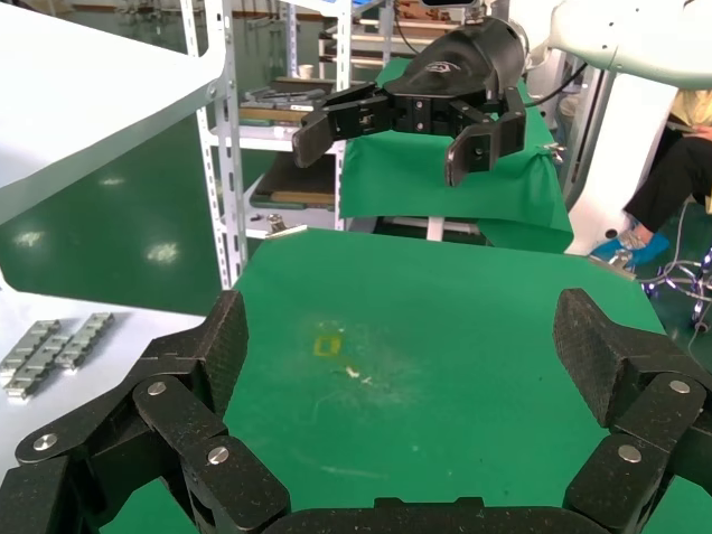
Camera distance of the spot at 555,427 (m)?
Approximately 0.517 m.
Estimate the depth separation of the spot at 246,283 relative to the spot at 162,506. Measure in m.
Approximately 0.282 m.
Is the spot at 518,205 out past 3 m from the camera?
No.
How far back from the lens is the spot at 56,485 (m)?
Approximately 0.083 m.
Would the spot at 43,93 be more than 0.9 m from the camera in this shot?
No.
Range to the spot at 520,456 (m)?
Approximately 0.485 m.
how far is it the spot at 520,456 to the spot at 43,93
Measure in m.
Approximately 0.583 m.
Kindly provide the distance between the spot at 56,485 and the spot at 162,506. Measure in m.
Approximately 0.402 m.
